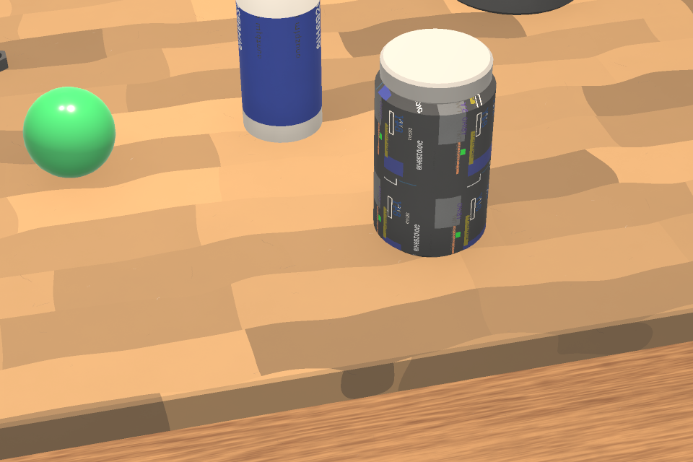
So how far away from us is the jar @ 432,141 in this picture?

Somewhere near 842 mm.

Find the distance between the ball @ 69,132 and the camera.

Roughly 938 mm.

Compute the depth of point 300,15 in camera coordinates.

Maybe 955 mm.

Estimate depth: point 319,227.

Roughly 934 mm.

What's the distance to point 293,443 from the camera position?

Its depth is about 2010 mm.

